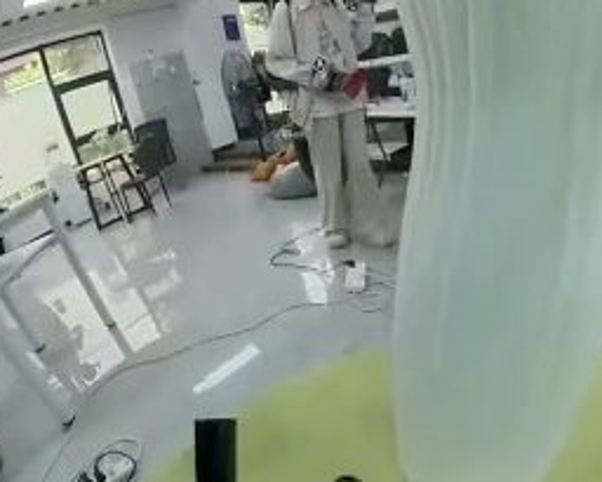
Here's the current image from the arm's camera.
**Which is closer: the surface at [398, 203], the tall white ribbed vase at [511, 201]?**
the tall white ribbed vase at [511, 201]

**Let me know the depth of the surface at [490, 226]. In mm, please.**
~97 mm

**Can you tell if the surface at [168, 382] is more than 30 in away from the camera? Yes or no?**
yes

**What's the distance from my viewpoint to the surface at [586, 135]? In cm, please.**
~7.9 cm

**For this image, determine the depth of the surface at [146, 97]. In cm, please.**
~492.9 cm

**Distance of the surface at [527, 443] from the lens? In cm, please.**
~11.1 cm

